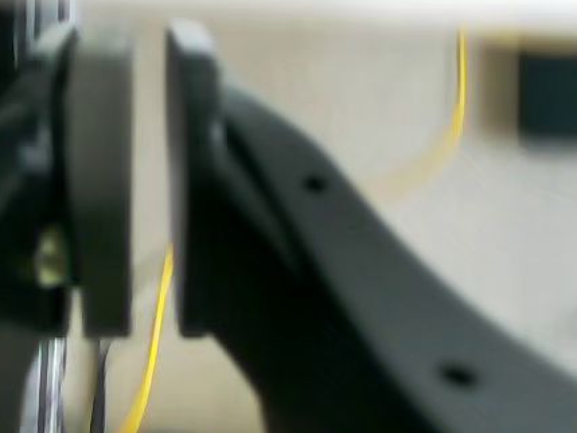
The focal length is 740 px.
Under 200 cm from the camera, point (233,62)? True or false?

True

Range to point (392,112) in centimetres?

95.1 cm

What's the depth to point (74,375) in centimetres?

91.0 cm

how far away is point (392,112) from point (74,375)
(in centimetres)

51.1 cm

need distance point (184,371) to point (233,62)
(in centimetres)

38.9 cm

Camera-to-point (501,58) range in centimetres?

96.5 cm

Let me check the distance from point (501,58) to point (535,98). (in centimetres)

6.4 cm

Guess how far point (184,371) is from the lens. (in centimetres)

93.4 cm

